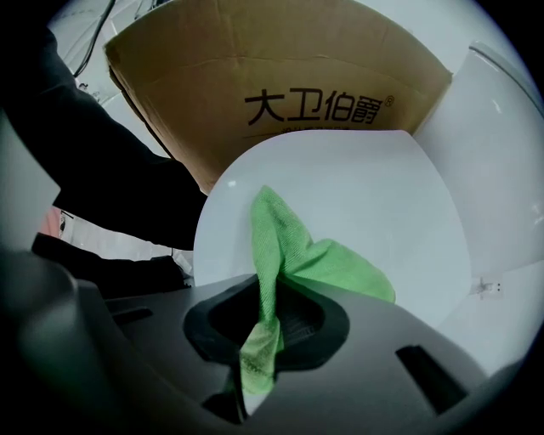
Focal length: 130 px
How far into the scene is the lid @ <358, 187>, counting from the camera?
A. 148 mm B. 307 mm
A. 148 mm

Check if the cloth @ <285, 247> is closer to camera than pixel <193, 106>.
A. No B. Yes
B. Yes

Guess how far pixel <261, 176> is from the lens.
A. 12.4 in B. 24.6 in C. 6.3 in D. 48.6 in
C. 6.3 in

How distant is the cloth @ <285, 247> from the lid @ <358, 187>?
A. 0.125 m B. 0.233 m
A. 0.125 m

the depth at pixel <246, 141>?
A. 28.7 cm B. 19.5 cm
A. 28.7 cm

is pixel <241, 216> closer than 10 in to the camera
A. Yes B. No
A. Yes

